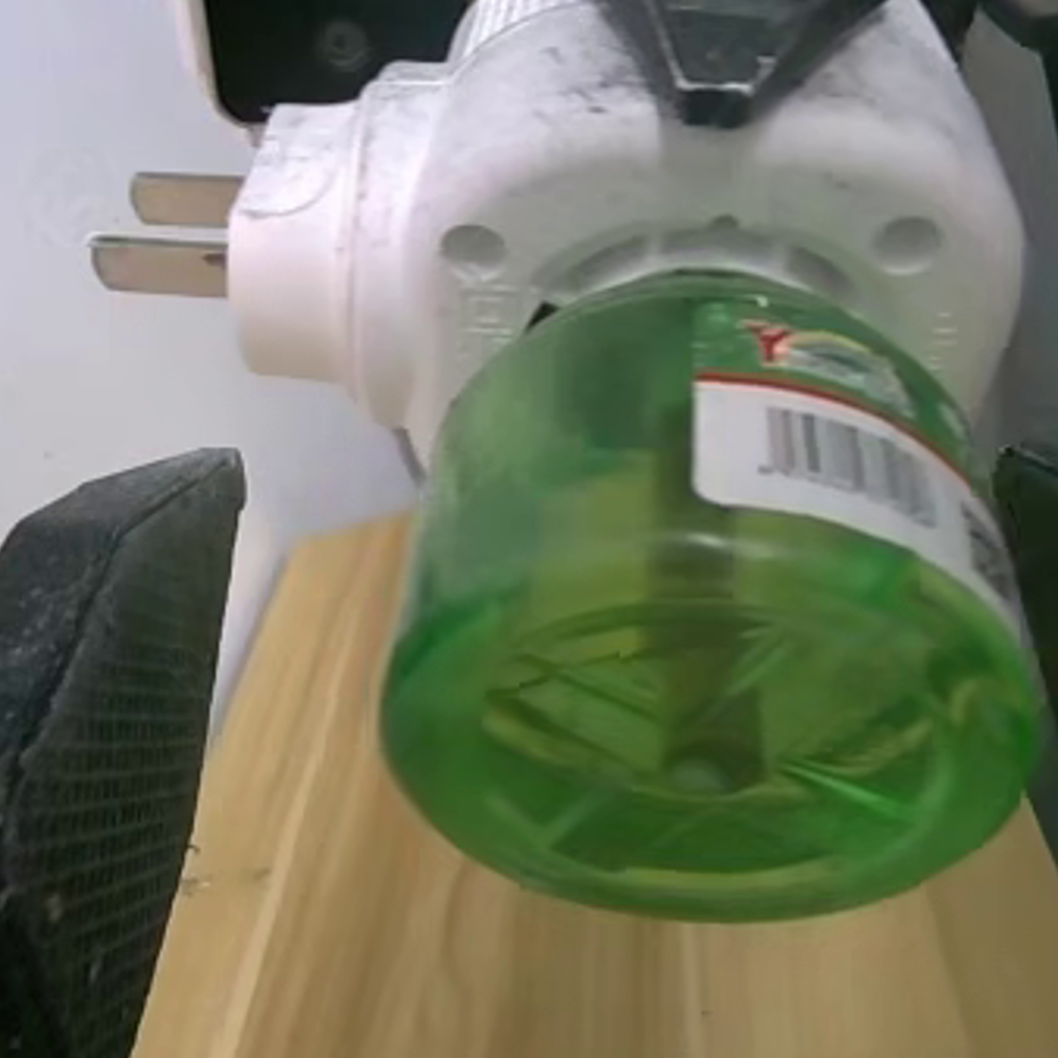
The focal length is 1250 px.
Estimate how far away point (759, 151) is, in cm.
9.7
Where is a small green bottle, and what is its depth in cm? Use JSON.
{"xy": [712, 677], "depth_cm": 7.9}
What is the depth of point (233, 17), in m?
0.176
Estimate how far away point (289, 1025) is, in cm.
35.6
